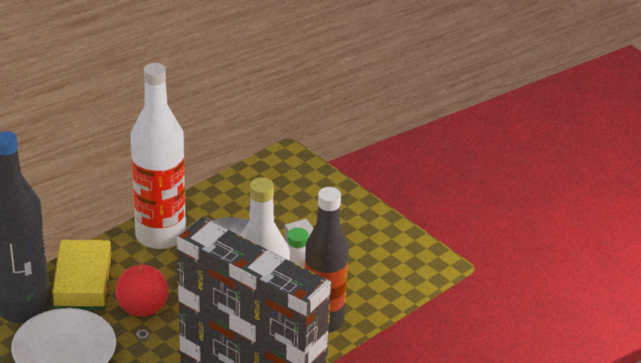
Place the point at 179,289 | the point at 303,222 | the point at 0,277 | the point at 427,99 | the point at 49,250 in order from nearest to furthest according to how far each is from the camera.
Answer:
the point at 179,289, the point at 0,277, the point at 303,222, the point at 49,250, the point at 427,99

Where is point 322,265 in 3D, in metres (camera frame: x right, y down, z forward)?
(0.003, 0.115, 2.242)

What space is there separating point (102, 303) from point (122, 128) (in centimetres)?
161.5

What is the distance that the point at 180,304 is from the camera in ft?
6.892

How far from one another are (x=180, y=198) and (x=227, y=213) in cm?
12.6

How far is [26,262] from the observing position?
225.1 cm

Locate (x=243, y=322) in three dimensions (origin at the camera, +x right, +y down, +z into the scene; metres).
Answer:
(-0.096, 0.175, 2.040)

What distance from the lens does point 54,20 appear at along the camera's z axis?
13.971ft

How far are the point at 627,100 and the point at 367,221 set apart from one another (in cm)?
56.2

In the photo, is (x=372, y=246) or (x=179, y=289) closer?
(x=179, y=289)

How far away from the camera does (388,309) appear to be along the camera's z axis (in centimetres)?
236.5

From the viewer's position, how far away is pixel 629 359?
7.619ft

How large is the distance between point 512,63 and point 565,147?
1525mm

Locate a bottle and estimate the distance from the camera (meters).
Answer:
(329,252), 2.232 meters

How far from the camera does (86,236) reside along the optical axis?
11.831ft

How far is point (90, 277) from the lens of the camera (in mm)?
2342

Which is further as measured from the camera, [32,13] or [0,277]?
[32,13]

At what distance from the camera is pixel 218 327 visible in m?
2.076
